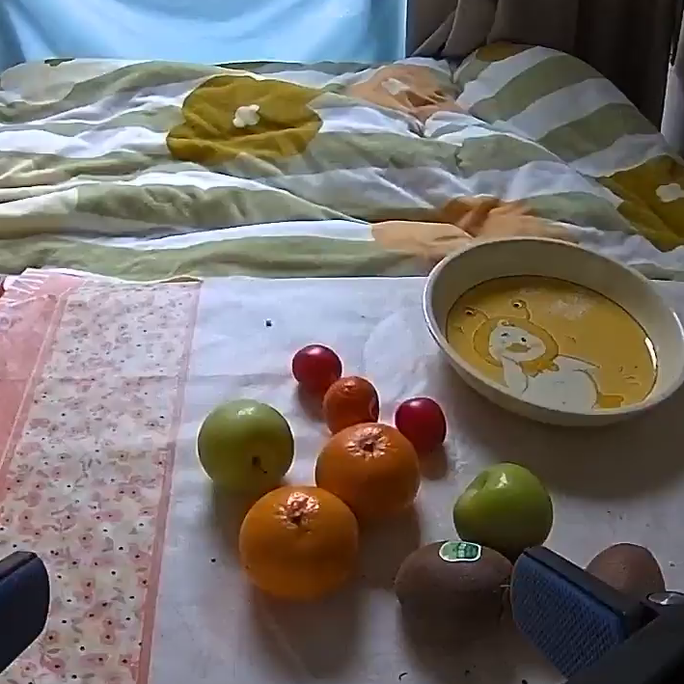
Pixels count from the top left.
Question: Relative to where the large orange at (298, 540) is, is the bowl at (496, 257) farther from the lens or closer to it?
Answer: Farther.

Question: From this view, does the large orange at (298, 540) appear wider than 0.08 m?
Answer: No.

Question: Moving the large orange at (298, 540) toward the bowl at (496, 257): up or down, as seen in the picture?
Answer: Up.

